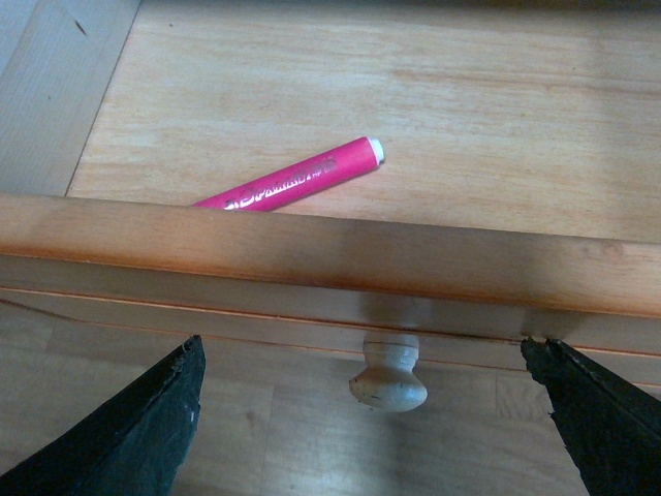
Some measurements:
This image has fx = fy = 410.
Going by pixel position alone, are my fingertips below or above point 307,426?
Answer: above
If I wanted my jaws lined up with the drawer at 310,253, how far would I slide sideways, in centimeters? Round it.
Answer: 1 cm left
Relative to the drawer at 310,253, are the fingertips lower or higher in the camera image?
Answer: lower
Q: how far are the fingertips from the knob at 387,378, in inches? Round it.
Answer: roughly 1 in
